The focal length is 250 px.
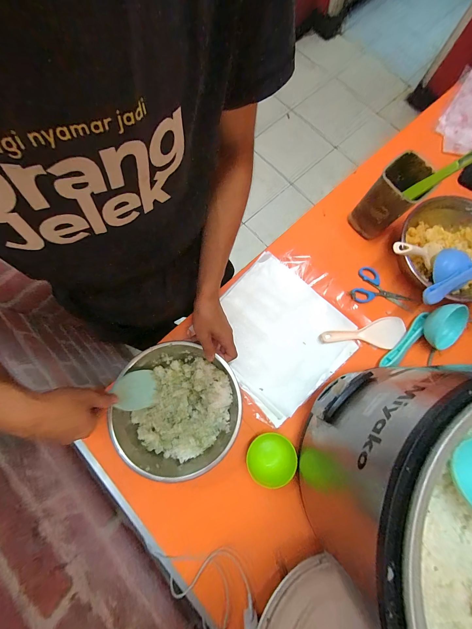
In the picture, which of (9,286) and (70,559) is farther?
(9,286)

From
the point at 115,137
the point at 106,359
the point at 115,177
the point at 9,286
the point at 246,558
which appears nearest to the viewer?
the point at 115,137

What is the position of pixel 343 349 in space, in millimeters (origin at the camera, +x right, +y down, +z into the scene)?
(233, 75, 543)

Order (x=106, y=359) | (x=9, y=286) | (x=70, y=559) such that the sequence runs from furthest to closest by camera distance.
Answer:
(x=106, y=359) > (x=9, y=286) > (x=70, y=559)

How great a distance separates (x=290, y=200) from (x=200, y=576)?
1.611 metres

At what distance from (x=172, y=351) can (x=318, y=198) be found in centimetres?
137.6

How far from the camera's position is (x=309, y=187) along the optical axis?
149.3 cm

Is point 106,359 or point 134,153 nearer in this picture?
point 134,153

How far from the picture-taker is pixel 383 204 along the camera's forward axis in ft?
1.666

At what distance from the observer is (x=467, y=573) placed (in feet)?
0.894

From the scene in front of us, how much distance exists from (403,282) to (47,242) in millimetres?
660

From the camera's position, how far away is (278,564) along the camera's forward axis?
1.462ft

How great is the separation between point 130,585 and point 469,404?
553 millimetres

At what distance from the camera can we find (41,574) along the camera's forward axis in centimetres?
32.3

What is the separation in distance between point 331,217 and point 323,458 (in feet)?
1.692

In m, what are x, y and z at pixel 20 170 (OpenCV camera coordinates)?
(-0.142, -0.094, 0.165)

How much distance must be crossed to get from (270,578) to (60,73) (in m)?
0.773

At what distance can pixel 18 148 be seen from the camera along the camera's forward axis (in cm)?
15.1

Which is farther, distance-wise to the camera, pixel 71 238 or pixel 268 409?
pixel 268 409

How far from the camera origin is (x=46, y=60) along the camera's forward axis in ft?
0.814

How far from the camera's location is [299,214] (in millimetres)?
1482

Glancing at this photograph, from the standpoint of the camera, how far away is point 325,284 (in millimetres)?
578

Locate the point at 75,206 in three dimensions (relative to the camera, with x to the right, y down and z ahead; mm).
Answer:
(-134, -90, 210)
